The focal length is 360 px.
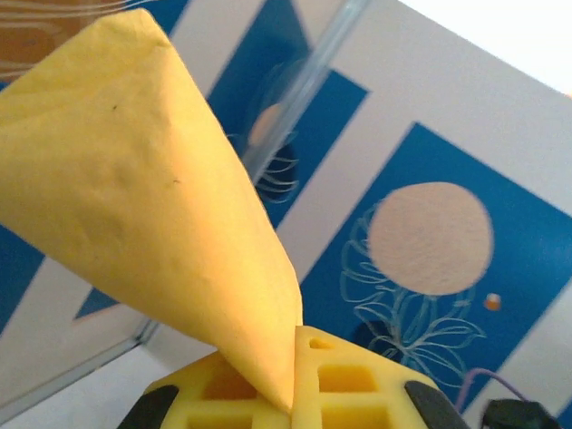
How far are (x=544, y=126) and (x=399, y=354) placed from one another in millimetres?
535

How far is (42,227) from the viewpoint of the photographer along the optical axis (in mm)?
69

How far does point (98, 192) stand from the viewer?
6.6 cm

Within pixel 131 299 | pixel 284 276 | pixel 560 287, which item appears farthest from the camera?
pixel 560 287

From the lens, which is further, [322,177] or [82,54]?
[322,177]

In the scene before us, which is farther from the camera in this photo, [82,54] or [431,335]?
[431,335]

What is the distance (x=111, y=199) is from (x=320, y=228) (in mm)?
721

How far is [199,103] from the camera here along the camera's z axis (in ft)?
0.246

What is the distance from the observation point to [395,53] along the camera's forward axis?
0.735m

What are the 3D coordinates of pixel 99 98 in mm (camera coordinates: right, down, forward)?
(-37, -23, 70)

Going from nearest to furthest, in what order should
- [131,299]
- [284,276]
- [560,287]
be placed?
[131,299] < [284,276] < [560,287]

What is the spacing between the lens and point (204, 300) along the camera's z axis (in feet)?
0.206

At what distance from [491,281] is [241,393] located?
76.3 cm

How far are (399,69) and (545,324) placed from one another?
0.580m

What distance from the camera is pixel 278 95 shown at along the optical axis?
2.405ft

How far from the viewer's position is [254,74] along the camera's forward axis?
598 mm

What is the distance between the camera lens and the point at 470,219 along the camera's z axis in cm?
71.2

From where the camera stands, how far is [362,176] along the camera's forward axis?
0.756 metres

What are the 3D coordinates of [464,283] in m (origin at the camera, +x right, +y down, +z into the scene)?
(0.359, 0.139, 0.715)

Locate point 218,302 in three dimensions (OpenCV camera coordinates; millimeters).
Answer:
(-12, 16, 63)

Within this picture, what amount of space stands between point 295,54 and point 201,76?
0.275 m

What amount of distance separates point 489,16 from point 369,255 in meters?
0.561

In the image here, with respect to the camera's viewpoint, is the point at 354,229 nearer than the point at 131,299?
No
